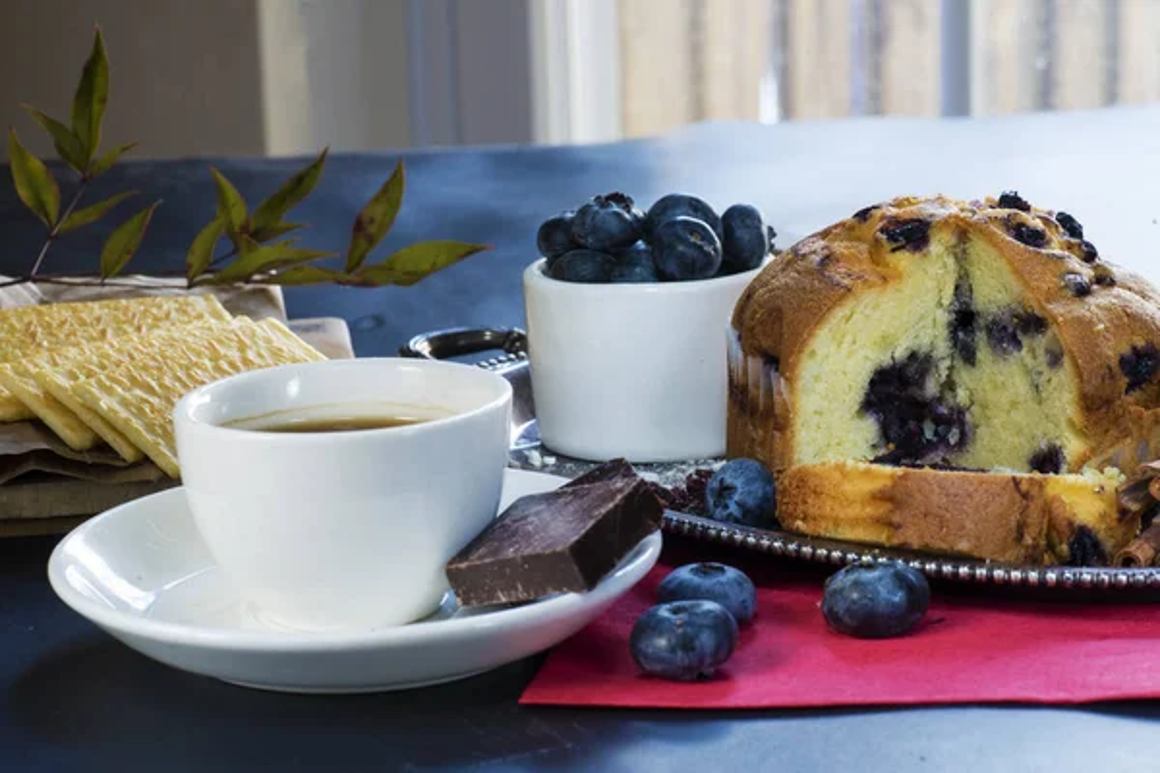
shallower of the blueberry cake loaf and the dark chocolate piece - The dark chocolate piece.
measured depth of the white saucer - 0.570 metres.
depth of the square cracker @ column 182, row 373 - 0.774 metres.
the spot at pixel column 967, row 656 camera range - 0.604 metres.
the white coffee cup @ column 345, row 484 camera distance - 0.596 metres.
farther one between the spot at pixel column 582, row 663 and the spot at pixel column 988, row 252 - The spot at pixel column 988, row 252.
camera depth of the spot at pixel column 86, row 368 - 0.764 metres.
